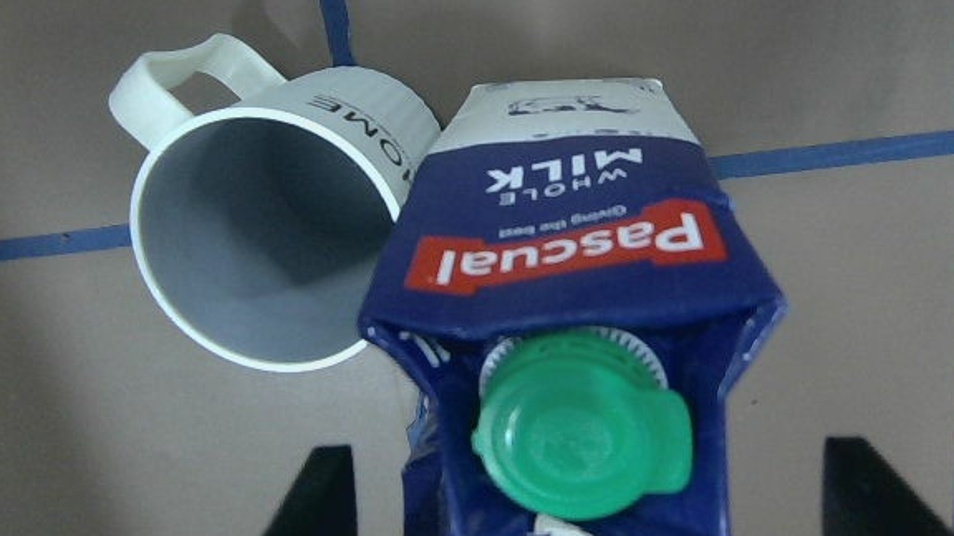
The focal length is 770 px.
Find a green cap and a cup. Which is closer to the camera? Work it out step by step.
Green cap: at (580, 432), depth ≈ 12.3 cm
Cup: at (267, 201), depth ≈ 30.3 cm
Comparison: 12.3 < 30.3
Closer: green cap
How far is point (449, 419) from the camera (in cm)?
13.2
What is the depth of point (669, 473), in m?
0.12
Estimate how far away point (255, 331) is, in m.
0.25
